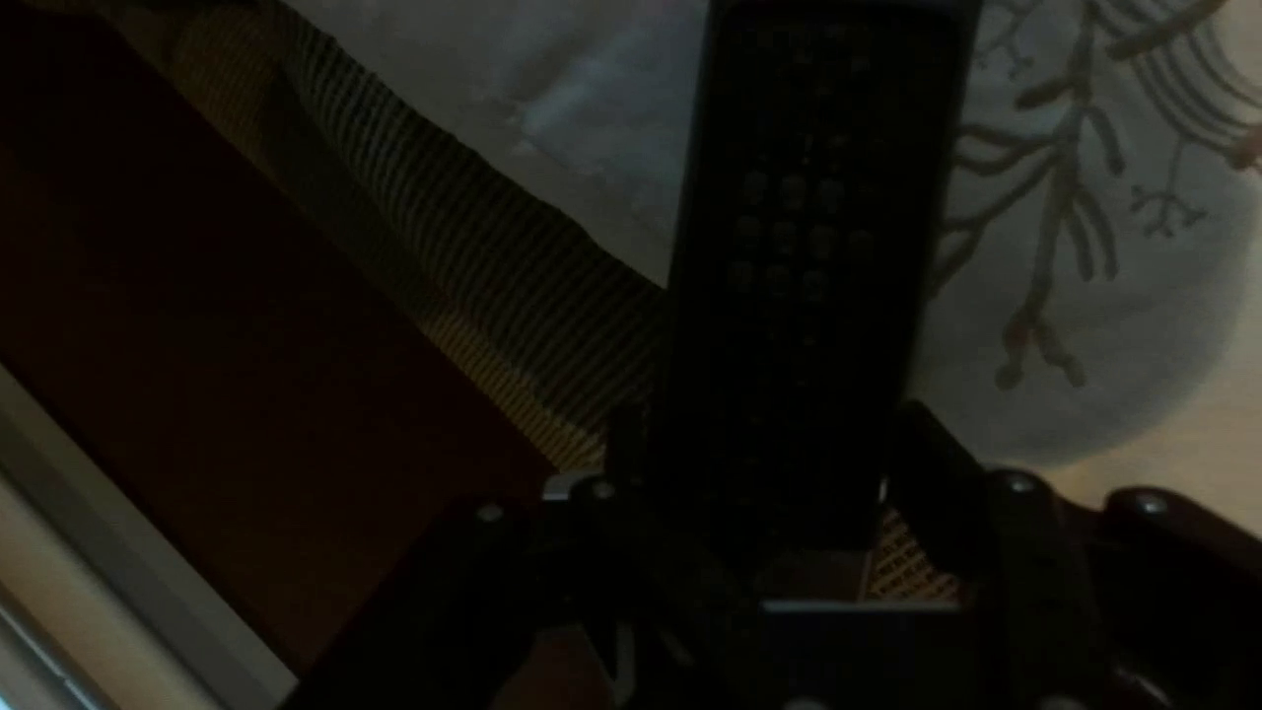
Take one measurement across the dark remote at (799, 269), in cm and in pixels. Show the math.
Real size ≈ 5.0 cm
Edge pixels: (675, 251), (921, 288)
Size in pixels = √((921 - 675)² + (288 - 251)²) = 249 px
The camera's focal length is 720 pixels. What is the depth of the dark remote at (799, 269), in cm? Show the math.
Depth = focal length · real size / size in pixels = 720 · 5.0 / 249 = 14.5 cm
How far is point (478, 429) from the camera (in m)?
0.452
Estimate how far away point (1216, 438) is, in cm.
16.7
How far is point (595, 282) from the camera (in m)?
0.235
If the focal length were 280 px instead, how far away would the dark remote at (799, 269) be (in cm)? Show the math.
Depth = focal length · real size / size in pixels = 280 · 5.0 / 249 = 5.6 cm
